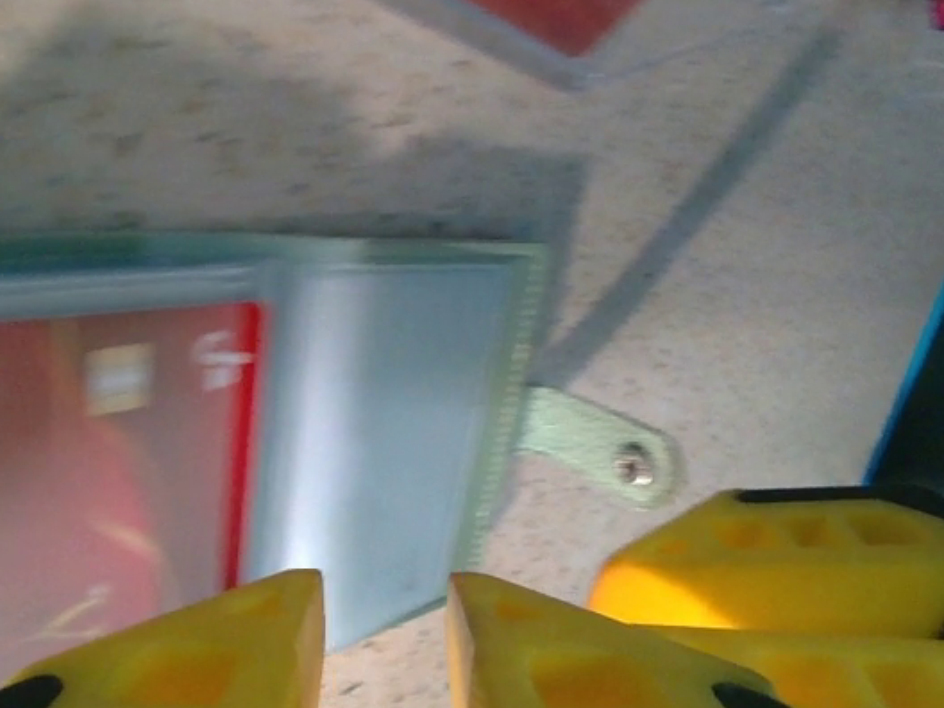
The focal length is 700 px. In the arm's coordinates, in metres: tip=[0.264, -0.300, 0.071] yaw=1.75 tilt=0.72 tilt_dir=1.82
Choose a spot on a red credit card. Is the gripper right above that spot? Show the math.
Red credit card: pixel (92, 435)
Going straight down, the gripper lands at: (218, 464)
Offset right in the picture ≈ -0.020 m
Offset up in the picture ≈ 0.014 m
Picture right, in the arm's axes = (cos(yaw), sin(yaw)) = (cos(1.75), sin(1.75)) = (-0.178, 0.984)
Picture up, in the arm's axes = (-sin(yaw), cos(yaw)) = (-0.984, -0.178)
Move = offset right × picture right + offset up × picture up = -0.020 × (-0.178, 0.984) + 0.014 × (-0.984, -0.178) = (-0.010, -0.022) m
Goal = tip + move = (0.264, -0.300) + (-0.010, -0.022) = (0.254, -0.322) m
Length of the move = √((-0.010)² + (-0.022)²) = 0.024 m
Lined up (within 0.02 m)? 0.024 ≥ 0.02, so no
